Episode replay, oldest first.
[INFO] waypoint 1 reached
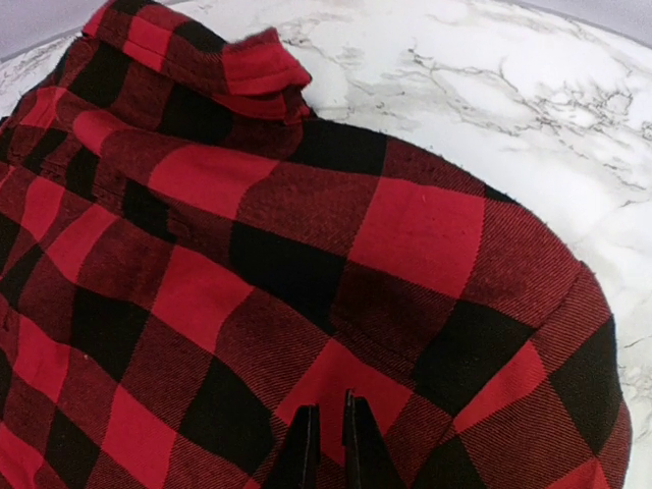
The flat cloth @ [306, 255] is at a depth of 11.3 centimetres.
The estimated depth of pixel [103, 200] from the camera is 16.0 centimetres.
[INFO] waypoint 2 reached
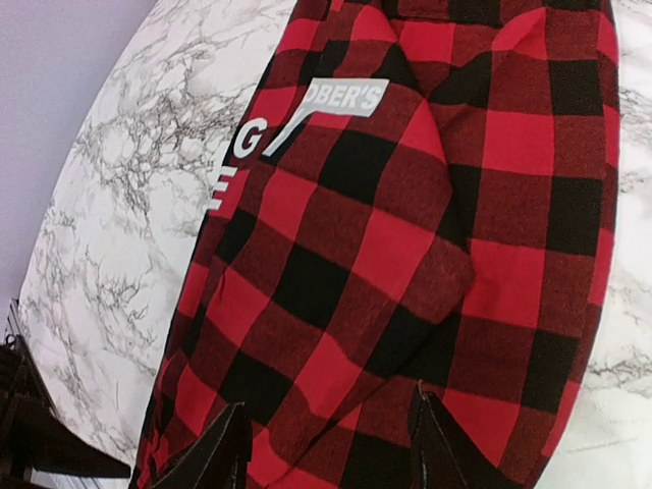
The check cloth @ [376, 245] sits 17.4 centimetres from the camera.
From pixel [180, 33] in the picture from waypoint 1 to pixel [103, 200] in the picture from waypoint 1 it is 9.3 centimetres.
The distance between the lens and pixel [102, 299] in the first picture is 14.2 centimetres.
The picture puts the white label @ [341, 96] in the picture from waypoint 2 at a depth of 21.5 centimetres.
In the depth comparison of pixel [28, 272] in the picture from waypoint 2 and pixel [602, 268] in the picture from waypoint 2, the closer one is pixel [602, 268] in the picture from waypoint 2.
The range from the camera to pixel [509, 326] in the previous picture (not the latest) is 10.4 centimetres.
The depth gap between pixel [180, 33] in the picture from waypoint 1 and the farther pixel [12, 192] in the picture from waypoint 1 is 6.1 centimetres.
